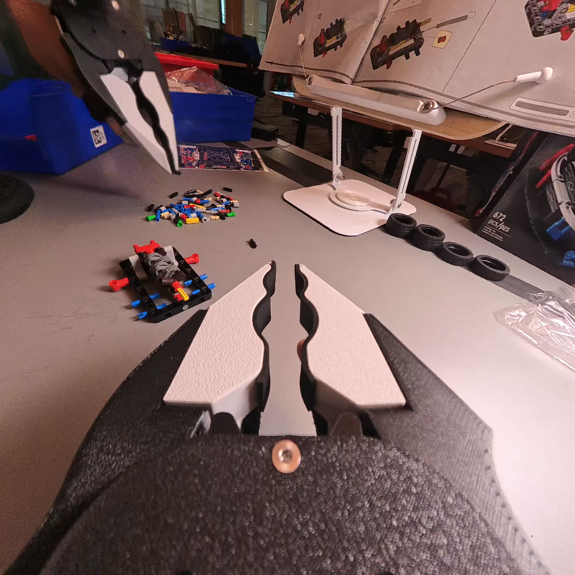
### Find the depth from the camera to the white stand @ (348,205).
About 42.4 centimetres.

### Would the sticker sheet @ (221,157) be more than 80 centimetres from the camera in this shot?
No.

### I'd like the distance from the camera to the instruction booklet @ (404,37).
About 27.1 centimetres.

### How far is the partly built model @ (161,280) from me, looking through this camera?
About 21.1 centimetres.

